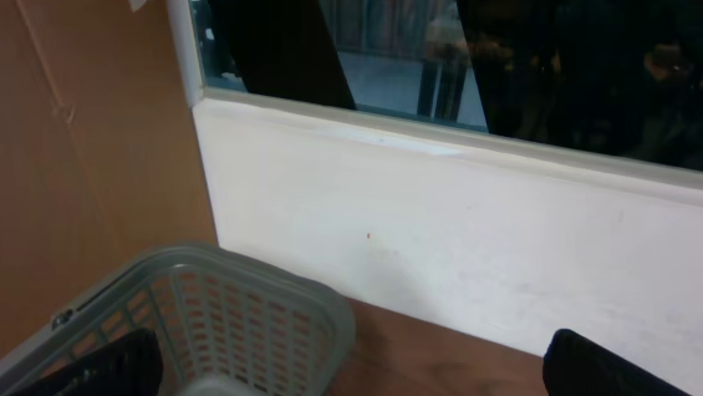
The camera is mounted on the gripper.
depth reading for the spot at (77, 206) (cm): 56.3
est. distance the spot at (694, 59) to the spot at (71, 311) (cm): 75.9
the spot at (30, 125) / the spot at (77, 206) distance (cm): 12.7
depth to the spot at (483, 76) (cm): 56.6
